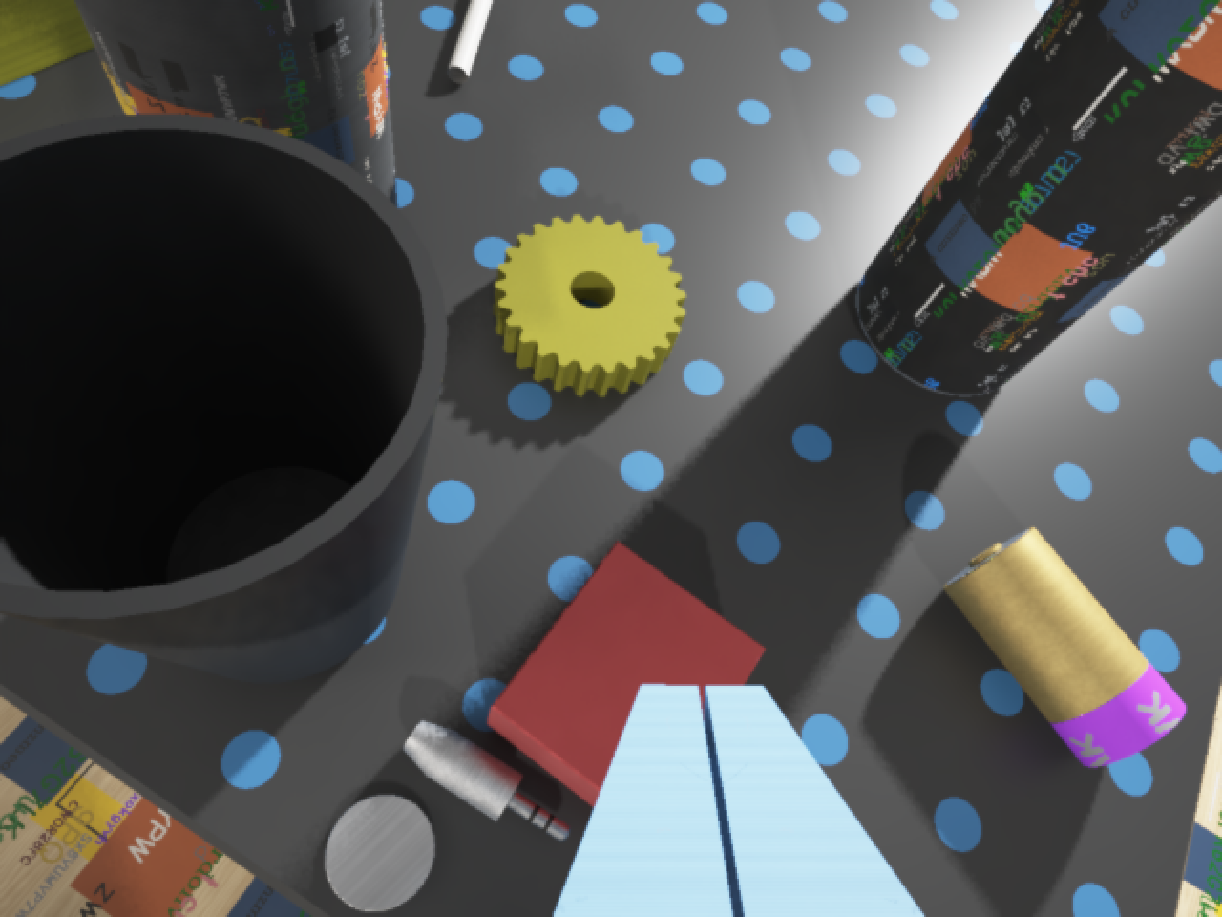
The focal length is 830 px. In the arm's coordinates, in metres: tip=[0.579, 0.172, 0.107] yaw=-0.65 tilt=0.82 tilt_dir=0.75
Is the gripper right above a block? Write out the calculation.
Block: at (610, 665)
Spot straight below the gripper: (618, 763)
Error right in the image ≈ -0.002 m
Error up in the image ≈ 0.019 m
Image right, in the arm's axes = (cos(yaw), sin(yaw)) = (cos(-0.65), sin(-0.65)) = (0.796, -0.605)
Image up, in the arm's axes = (-sin(yaw), cos(yaw)) = (0.605, 0.796)
Move = error right * image right + error up * image up = -0.002 * (0.796, -0.605) + 0.019 * (0.605, 0.796) = (0.010, 0.016) m
Target = tip + move = (0.579, 0.172) + (0.010, 0.016) = (0.589, 0.188) m
Length of the move = sqrt(0.010^2 + 0.016^2) = 0.019 m
Lined up (within 0.02 m)? 0.019 < 0.02, so yes
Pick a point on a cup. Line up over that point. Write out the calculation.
Cup: at (209, 392)
Spot straight below the gripper: (618, 763)
Error right in the image ≈ -0.085 m
Error up in the image ≈ 0.067 m
Image right, in the arm's axes = (cos(yaw), sin(yaw)) = (cos(-0.65), sin(-0.65)) = (0.796, -0.605)
Image up, in the arm's axes = (-sin(yaw), cos(yaw)) = (0.605, 0.796)
Move = error right * image right + error up * image up = -0.085 * (0.796, -0.605) + 0.067 * (0.605, 0.796) = (-0.027, 0.105) m
Target = tip + move = (0.579, 0.172) + (-0.027, 0.105) = (0.552, 0.277) m
Length of the move = sqrt((-0.027)^2 + 0.105^2) = 0.108 m
Already lined up (within 0.02 m)? 0.108 >= 0.02, so no
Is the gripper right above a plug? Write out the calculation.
Plug: at (476, 776)
Spot straight below the gripper: (618, 763)
Error right in the image ≈ -0.027 m
Error up in the image ≈ -0.001 m
Image right, in the arm's axes = (cos(yaw), sin(yaw)) = (cos(-0.65), sin(-0.65)) = (0.796, -0.605)
Image up, in the arm's axes = (-sin(yaw), cos(yaw)) = (0.605, 0.796)
Move = error right * image right + error up * image up = -0.027 * (0.796, -0.605) + (-0.001) * (0.605, 0.796) = (-0.022, 0.016) m
Target = tip + move = (0.579, 0.172) + (-0.022, 0.016) = (0.557, 0.188) m
Length of the move = sqrt((-0.022)^2 + 0.016^2) = 0.027 m
Lined up (within 0.02 m)? 0.027 >= 0.02, so no
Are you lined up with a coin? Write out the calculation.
Coin: at (380, 853)
Spot straight below the gripper: (618, 763)
Error right in the image ≈ -0.044 m
Error up in the image ≈ -0.015 m
Image right, in the arm's axes = (cos(yaw), sin(yaw)) = (cos(-0.65), sin(-0.65)) = (0.796, -0.605)
Image up, in the arm's axes = (-sin(yaw), cos(yaw)) = (0.605, 0.796)
Move = error right * image right + error up * image up = -0.044 * (0.796, -0.605) + (-0.015) * (0.605, 0.796) = (-0.044, 0.015) m
Target = tip + move = (0.579, 0.172) + (-0.044, 0.015) = (0.535, 0.187) m
Length of the move = sqrt((-0.044)^2 + 0.015^2) = 0.046 m
Lined up (within 0.02 m)? 0.046 >= 0.02, so no
